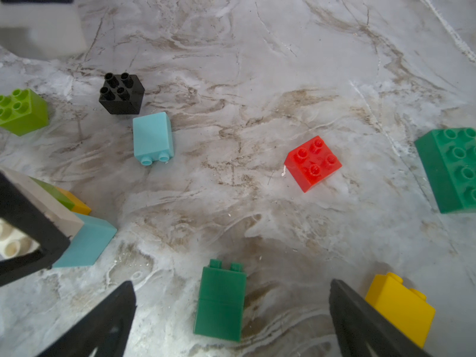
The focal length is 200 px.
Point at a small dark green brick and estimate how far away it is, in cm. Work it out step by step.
Pixel: (220, 303)
Endpoints: (199, 296), (244, 303)
Size in pixels = √((244 - 199)² + (303 - 296)²) = 46 px
Physical size ≈ 3.1 cm
Depth = focal length × physical size / size in pixels = 200 × 3.1 / 46 = 13.5 cm
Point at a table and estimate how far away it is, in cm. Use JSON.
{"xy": [261, 77], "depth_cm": 21.9}
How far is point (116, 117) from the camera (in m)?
0.209
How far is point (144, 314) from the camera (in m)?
0.149
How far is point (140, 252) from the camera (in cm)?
16.4
